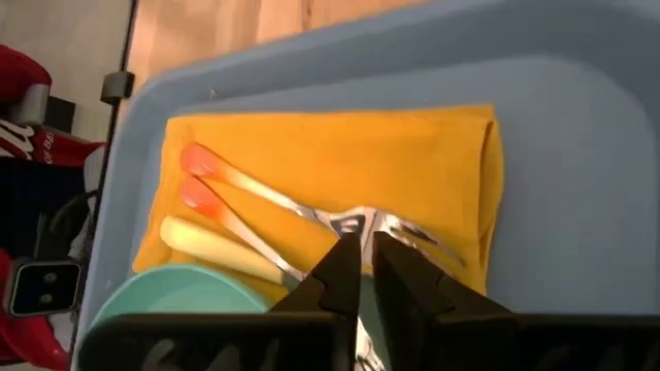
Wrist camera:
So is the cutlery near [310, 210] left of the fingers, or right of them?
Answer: Left, as far as I can tell.
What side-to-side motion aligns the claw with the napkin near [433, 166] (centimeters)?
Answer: Probably 2.9 centimeters to the right.
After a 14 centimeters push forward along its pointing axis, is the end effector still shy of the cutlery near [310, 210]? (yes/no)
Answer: No
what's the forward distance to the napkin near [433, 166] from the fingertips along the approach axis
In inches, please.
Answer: 1.1 inches in the pointing direction.
